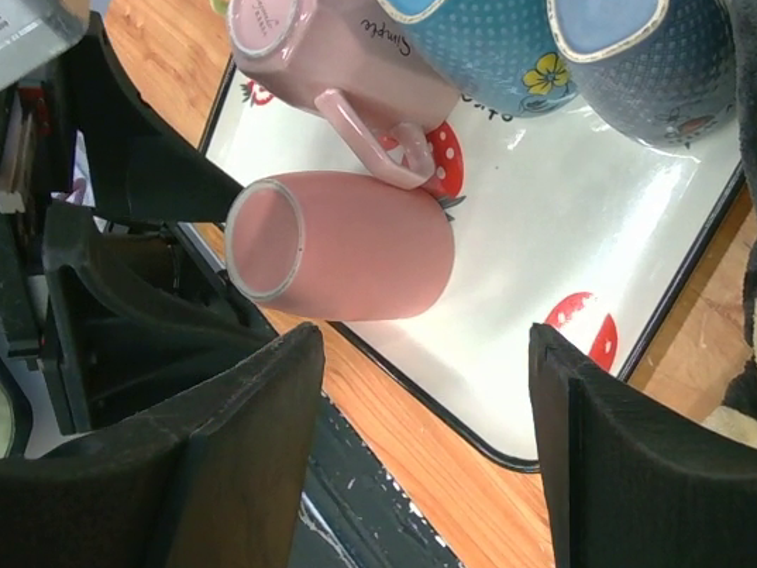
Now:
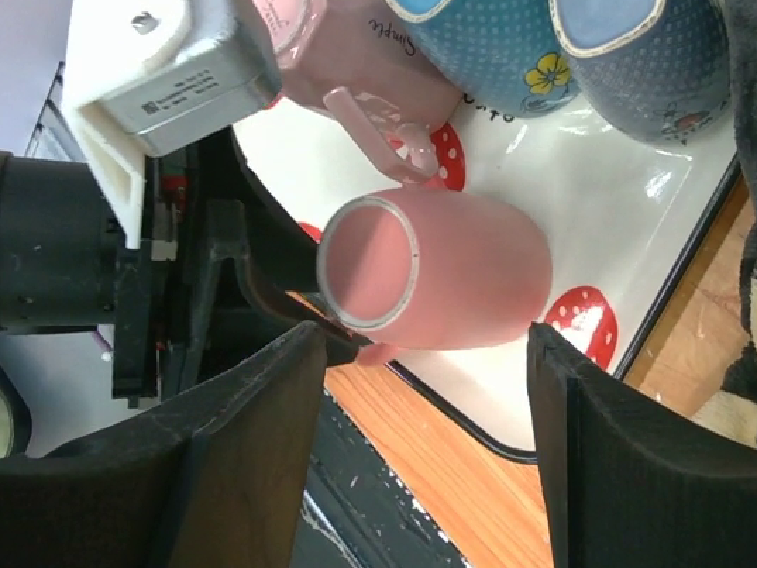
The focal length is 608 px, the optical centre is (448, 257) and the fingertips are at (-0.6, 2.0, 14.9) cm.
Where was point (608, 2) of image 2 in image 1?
[608, 4]
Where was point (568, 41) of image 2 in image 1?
[566, 46]
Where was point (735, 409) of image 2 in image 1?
[736, 426]
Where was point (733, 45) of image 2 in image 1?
[740, 53]
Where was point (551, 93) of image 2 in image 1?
[551, 93]
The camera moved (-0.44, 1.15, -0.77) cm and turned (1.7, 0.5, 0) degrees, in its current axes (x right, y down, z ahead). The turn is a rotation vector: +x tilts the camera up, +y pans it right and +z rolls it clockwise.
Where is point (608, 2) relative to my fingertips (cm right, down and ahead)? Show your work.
Match in image 1: (608, 4)
Lens distortion: small
Without the rotation = (608, 4) rotated by (-1.7, -0.5, 0) degrees = (600, 25)
Shift in y = 25 - 2 = 23 px
Pixels from centre = 25 - 257 = -232 px
Depth = (focal length × move down - pixels from centre × move ahead) / shift = (608 × 1.15 - (-232) × (-0.77)) / 23 = (699.2 - 178.64) / 23 = 520.56 / 23 = 22.6 cm
Right of the camera = (x - centre x) × depth / focal length = (608 - 448) × 22.6 / 608 = 5.9 cm
Down from the camera = (y - centre y) × depth / focal length = (2 - 257) × 22.6 / 608 = -9.5 cm
Offset = (right, down, depth) - fingertips = (5.9, -9.5, 22.6) - (-0.6, 2.0, 14.9) = (6.5, -11.5, 7.7) cm
Would the fingertips close on that exact spot? no
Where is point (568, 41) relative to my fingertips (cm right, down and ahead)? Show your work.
Match in image 1: (566, 46)
Lens distortion: small
Without the rotation = (566, 46) rotated by (-1.7, -0.5, 0) degrees = (559, 66)
Shift in y = 66 - 41 = 25 px
Pixels from centre = 66 - 257 = -191 px
Depth = (focal length × move down - pixels from centre × move ahead) / shift = (608 × 1.15 - (-191) × (-0.77)) / 25 = (699.2 - 147.07) / 25 = 552.13 / 25 = 22.1 cm
Right of the camera = (x - centre x) × depth / focal length = (568 - 448) × 22.1 / 608 = 4.4 cm
Down from the camera = (y - centre y) × depth / focal length = (41 - 257) × 22.1 / 608 = -7.9 cm
Offset = (right, down, depth) - fingertips = (4.4, -7.9, 22.1) - (-0.6, 2.0, 14.9) = (5.0, -9.9, 7.2) cm
Would the fingertips close on that exact spot? no
